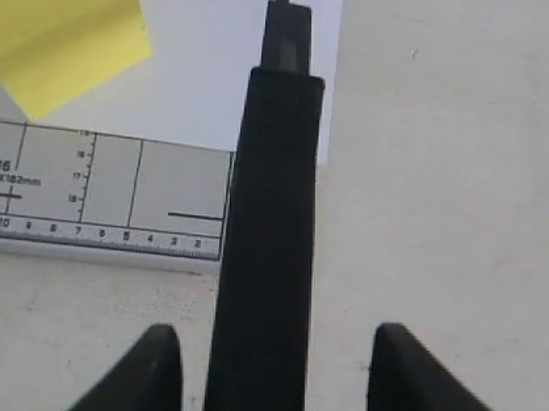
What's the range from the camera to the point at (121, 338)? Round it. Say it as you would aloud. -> Thirty centimetres.
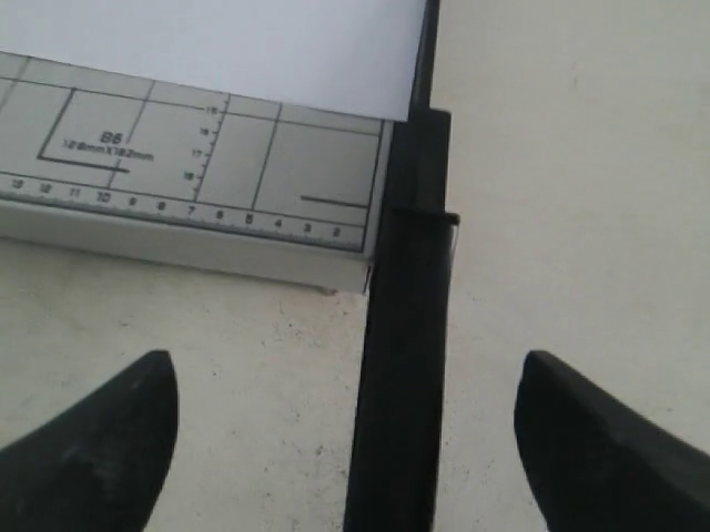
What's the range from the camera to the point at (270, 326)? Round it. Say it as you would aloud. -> Twenty-one centimetres.
